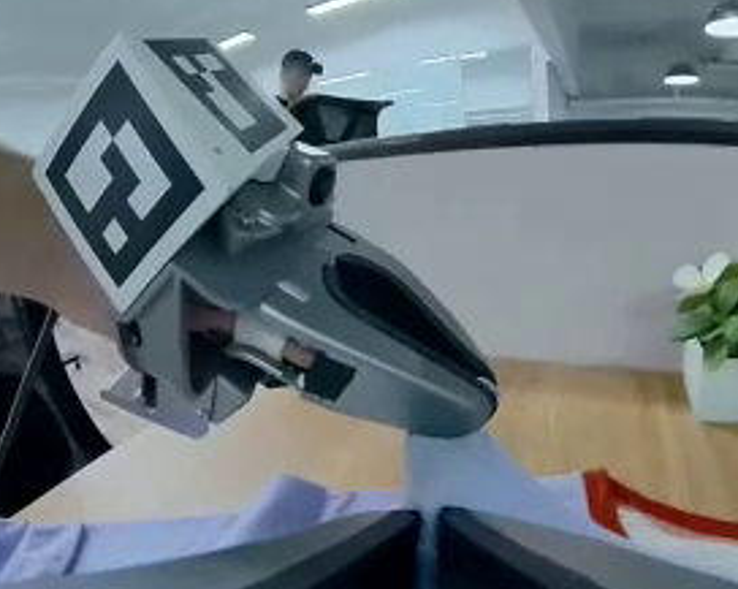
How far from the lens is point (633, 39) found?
167.92 inches

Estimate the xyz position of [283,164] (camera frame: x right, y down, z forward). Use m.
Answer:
(-0.035, -0.052, 0.162)

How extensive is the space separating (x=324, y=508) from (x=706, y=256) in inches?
15.44

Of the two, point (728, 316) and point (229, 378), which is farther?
point (728, 316)

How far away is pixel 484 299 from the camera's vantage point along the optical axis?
1.431 ft

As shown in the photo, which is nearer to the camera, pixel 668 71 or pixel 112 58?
pixel 112 58

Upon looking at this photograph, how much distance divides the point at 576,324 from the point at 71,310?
1.359 ft

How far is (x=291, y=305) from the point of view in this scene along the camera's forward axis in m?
0.142

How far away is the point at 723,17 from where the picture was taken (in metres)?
2.156

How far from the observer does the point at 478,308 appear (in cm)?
44.2

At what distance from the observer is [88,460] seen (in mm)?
702

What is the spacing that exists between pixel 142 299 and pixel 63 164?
5.4 centimetres

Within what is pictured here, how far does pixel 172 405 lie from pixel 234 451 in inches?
7.25

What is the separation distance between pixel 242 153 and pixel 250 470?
27.7cm

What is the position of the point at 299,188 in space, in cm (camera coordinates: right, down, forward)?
(-2.8, -4.3, 16.5)

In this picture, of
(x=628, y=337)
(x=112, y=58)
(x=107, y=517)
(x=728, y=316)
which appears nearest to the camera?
(x=112, y=58)

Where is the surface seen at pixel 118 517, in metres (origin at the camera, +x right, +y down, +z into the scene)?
(-0.200, 0.168, 0.278)

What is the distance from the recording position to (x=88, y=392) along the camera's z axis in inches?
89.48

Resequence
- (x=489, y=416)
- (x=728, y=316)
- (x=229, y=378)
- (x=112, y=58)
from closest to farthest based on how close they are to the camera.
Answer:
(x=112, y=58)
(x=489, y=416)
(x=229, y=378)
(x=728, y=316)

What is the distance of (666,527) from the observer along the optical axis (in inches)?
7.33

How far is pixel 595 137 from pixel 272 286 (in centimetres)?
33.7

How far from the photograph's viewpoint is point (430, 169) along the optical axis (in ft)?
1.387

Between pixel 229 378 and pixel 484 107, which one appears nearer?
pixel 229 378
